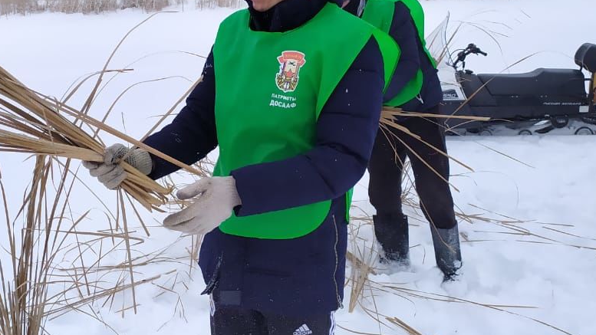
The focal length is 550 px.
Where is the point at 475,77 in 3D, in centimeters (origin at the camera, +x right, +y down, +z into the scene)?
(146, -76, 481)

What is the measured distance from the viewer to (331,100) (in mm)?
1050

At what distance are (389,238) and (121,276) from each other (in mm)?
1239

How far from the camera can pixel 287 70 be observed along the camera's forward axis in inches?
42.1

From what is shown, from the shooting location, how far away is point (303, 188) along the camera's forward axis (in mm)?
990

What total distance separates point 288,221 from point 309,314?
0.20 metres

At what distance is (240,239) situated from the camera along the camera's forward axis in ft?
3.92

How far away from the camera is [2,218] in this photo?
2.70 metres

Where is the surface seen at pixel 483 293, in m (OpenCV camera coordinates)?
(0.78, 0.54, 2.56)

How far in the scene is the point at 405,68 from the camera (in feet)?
7.22

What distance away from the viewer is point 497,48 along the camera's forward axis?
7489mm

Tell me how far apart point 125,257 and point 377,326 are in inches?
48.1

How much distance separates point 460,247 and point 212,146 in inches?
72.0

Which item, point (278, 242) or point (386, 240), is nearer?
point (278, 242)

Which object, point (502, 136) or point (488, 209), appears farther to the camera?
point (502, 136)

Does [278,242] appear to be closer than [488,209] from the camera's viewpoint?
Yes

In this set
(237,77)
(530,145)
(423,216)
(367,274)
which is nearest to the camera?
(237,77)

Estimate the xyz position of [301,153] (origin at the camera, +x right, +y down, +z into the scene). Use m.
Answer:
(0.00, -0.03, 1.04)

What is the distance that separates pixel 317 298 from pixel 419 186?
151 cm

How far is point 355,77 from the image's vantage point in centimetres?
105

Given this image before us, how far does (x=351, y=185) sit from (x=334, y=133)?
13 centimetres

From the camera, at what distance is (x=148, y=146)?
1.16m

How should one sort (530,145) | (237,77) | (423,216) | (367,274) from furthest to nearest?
1. (530,145)
2. (423,216)
3. (367,274)
4. (237,77)
